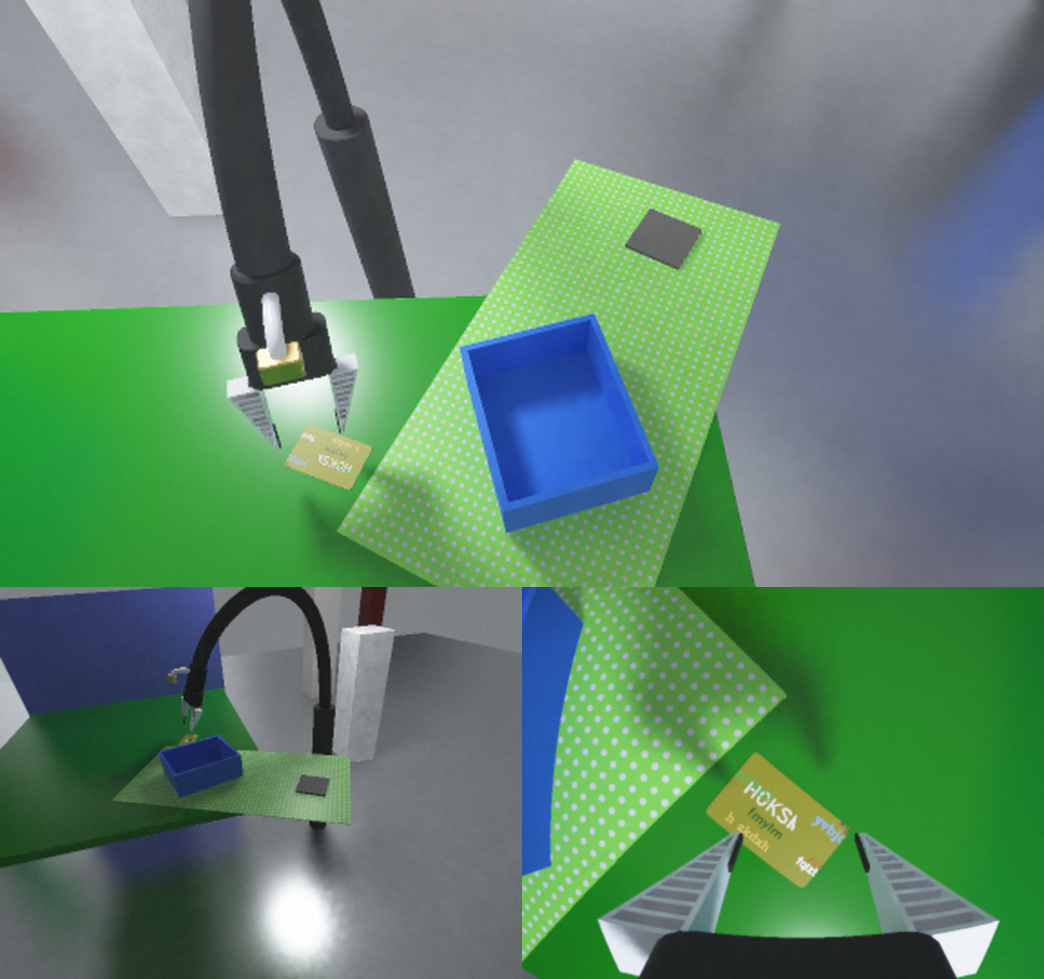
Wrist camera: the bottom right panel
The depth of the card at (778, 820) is 8.6 inches.
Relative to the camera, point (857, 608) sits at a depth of 8.9 inches.
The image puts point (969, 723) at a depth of 9.2 inches.
